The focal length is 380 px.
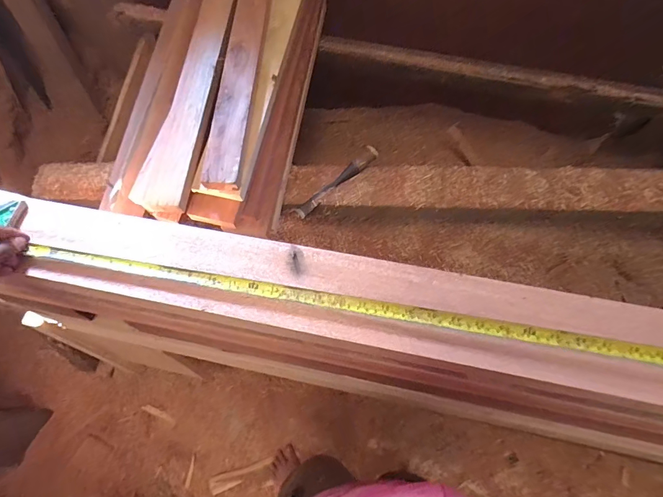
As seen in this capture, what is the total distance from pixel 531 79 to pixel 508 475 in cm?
124.3

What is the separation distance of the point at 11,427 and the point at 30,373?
0.156 m

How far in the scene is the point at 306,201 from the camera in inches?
37.56

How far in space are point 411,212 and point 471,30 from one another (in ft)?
2.013

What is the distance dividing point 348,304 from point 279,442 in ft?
3.431

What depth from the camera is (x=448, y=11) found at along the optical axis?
1.165 m

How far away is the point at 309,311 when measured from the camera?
433 millimetres

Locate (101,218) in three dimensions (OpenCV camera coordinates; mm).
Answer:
(-311, -41, 484)

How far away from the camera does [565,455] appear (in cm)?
133.1

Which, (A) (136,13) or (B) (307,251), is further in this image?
(A) (136,13)

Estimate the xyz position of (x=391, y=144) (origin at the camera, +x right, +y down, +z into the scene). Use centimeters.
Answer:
(21.1, -37.6, 139.0)

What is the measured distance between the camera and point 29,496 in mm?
1015

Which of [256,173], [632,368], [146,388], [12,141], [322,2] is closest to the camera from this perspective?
[632,368]

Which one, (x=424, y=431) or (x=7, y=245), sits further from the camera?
(x=424, y=431)

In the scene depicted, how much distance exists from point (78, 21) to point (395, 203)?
1462mm

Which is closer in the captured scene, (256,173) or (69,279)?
(69,279)

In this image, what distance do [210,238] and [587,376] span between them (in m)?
0.449

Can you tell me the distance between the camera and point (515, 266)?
1082mm

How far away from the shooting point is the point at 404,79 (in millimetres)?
1267

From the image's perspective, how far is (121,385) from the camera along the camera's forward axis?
1239mm

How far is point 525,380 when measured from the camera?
0.434 metres

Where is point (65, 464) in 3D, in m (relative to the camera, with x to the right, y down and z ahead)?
(-0.819, 0.664, 1.094)

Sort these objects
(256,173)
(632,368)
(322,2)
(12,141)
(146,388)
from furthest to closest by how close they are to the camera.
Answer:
(12,141) > (146,388) > (322,2) > (256,173) > (632,368)
